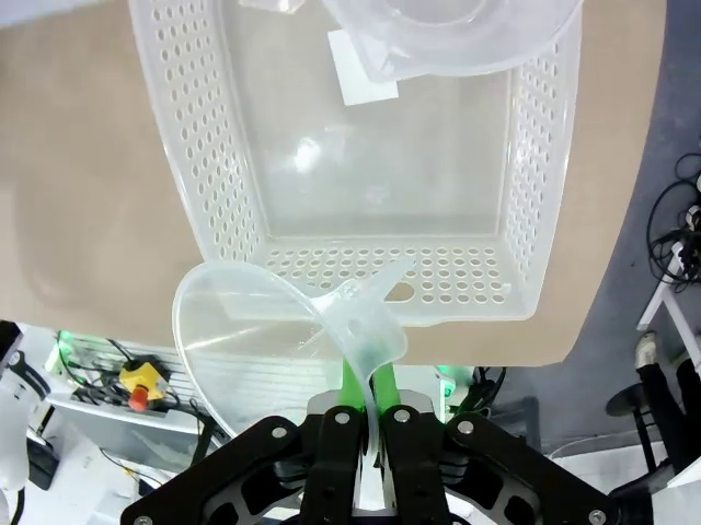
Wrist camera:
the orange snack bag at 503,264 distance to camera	No orange snack bag in view
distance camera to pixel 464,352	386 mm
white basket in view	True
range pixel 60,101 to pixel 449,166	330 mm
